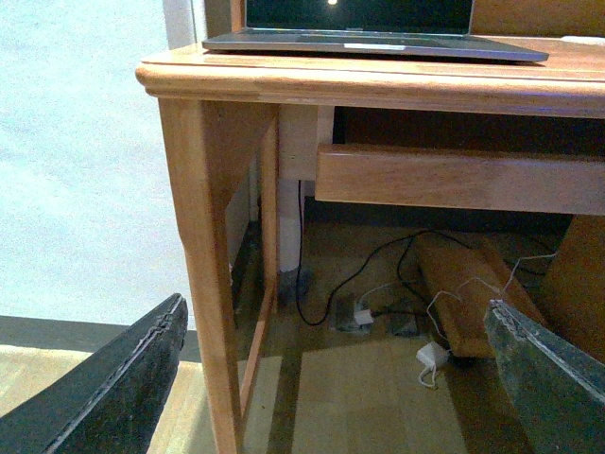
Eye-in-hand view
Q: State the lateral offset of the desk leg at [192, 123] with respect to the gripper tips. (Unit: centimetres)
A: left: 10.0 centimetres
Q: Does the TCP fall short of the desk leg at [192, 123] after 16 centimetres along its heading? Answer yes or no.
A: yes
